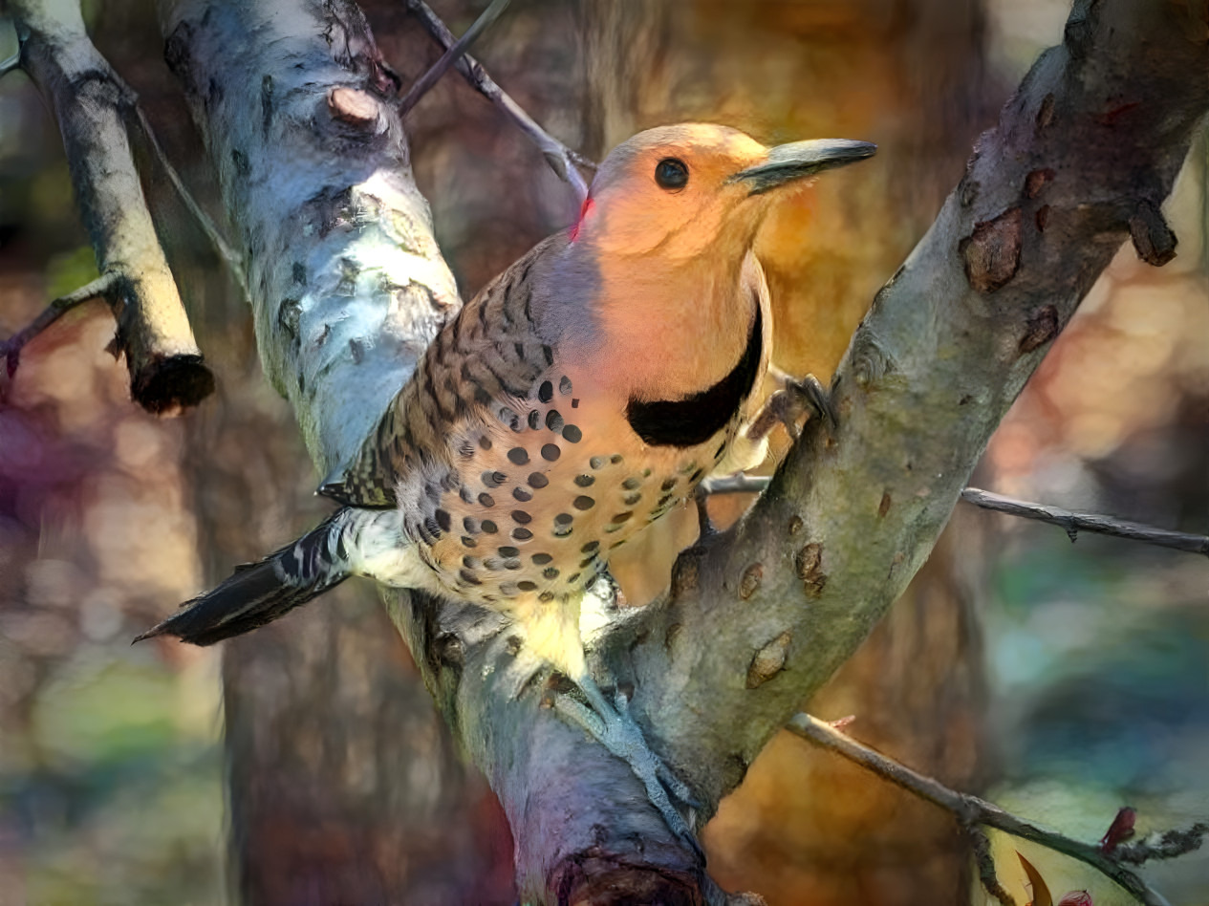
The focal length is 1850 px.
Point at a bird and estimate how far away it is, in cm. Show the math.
Pixel: (569, 414)
Edge pixels: (205, 643), (810, 141)
Size in the image = sqrt((810 - 205)**2 + (643 - 141)**2) = 786 px
True size ~ 21.5 cm
Depth = focal length * true size / size in the image = 1850 * 21.5 / 786 = 50.6 cm
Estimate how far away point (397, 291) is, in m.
0.63
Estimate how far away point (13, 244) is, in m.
0.69
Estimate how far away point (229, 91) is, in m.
0.67
